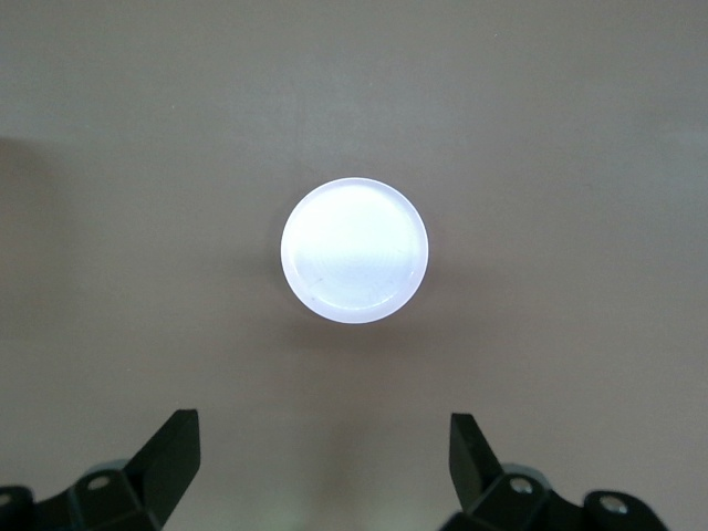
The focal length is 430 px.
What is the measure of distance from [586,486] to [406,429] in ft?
0.941

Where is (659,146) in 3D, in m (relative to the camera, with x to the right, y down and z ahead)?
(0.388, -0.155, 0.543)

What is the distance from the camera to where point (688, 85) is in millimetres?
530

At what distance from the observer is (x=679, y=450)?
619 millimetres

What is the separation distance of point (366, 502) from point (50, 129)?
65.3 centimetres

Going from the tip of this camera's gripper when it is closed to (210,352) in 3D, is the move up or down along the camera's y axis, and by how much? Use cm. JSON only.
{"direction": "down", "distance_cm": 5.5}

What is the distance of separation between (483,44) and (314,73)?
208mm

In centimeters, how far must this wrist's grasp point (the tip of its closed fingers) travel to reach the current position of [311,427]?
46.9

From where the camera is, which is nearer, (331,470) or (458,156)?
(458,156)

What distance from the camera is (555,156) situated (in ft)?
1.777

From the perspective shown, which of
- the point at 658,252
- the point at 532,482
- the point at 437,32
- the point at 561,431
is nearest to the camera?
the point at 532,482

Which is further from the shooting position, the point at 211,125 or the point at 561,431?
the point at 561,431

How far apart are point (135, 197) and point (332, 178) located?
25.0cm

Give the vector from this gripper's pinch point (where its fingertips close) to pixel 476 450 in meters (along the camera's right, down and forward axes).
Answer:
(0.045, -0.008, -0.043)

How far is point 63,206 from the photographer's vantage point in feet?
1.759

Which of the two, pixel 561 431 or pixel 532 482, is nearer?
pixel 532 482

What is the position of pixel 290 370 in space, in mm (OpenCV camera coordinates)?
(-90, 140, 583)

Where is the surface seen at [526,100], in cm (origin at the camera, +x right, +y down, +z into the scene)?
(21.0, -20.8, 52.8)

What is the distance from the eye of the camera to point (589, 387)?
59.9 centimetres

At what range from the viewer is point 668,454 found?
0.620m

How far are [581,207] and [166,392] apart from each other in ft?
1.993

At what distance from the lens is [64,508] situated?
0.100 metres

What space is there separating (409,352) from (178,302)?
12.41 inches

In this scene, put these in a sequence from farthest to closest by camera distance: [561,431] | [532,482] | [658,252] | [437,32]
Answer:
1. [561,431]
2. [658,252]
3. [437,32]
4. [532,482]

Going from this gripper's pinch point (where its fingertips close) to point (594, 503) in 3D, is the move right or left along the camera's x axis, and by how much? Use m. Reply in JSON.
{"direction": "right", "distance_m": 0.065}

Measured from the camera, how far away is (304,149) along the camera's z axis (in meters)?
0.532

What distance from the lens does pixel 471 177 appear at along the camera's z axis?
0.544 m
